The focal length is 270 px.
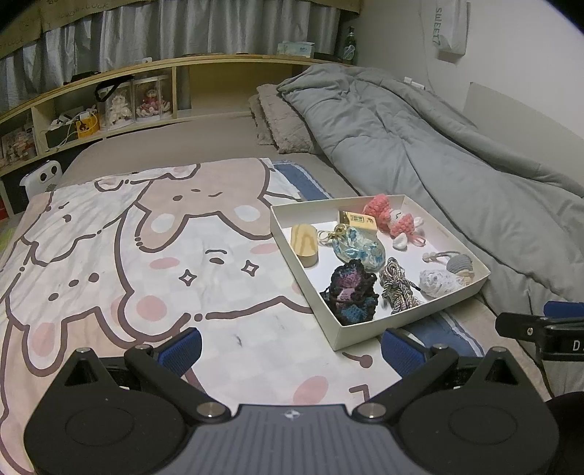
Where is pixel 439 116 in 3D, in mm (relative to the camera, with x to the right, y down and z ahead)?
(477, -488, 691)

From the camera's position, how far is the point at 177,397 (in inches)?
2.52

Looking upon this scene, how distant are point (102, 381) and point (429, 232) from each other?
0.577 m

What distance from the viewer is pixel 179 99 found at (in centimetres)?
113.6

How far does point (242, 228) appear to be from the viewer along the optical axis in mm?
493

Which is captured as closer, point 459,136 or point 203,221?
point 203,221

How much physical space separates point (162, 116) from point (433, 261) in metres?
1.202

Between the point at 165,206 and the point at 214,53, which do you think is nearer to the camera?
the point at 165,206

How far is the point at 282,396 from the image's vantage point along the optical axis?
0.881 ft

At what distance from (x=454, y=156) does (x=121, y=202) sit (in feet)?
2.712

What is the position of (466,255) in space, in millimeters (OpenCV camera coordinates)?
(323, -22, 431)

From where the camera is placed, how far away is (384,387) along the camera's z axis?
0.279 meters

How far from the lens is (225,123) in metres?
1.006

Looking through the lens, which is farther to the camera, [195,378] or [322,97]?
[322,97]

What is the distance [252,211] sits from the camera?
537mm

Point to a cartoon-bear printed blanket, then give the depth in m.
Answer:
(153, 255), 0.412 m

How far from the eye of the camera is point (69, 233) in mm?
424

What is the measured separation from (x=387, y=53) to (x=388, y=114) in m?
0.732
